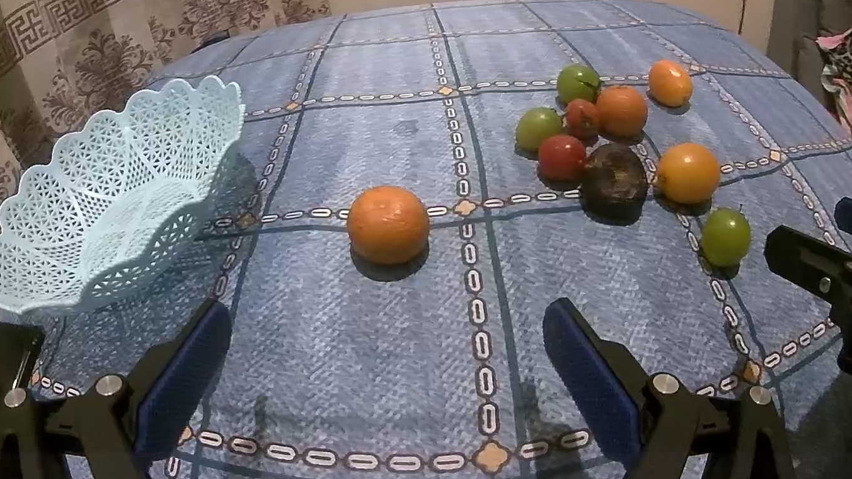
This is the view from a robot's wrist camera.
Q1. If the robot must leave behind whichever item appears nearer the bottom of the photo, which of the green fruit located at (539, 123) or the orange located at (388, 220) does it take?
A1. the green fruit

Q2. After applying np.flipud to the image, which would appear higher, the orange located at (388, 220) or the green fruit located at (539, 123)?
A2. the orange

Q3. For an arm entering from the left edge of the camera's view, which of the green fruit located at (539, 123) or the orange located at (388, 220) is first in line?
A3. the orange

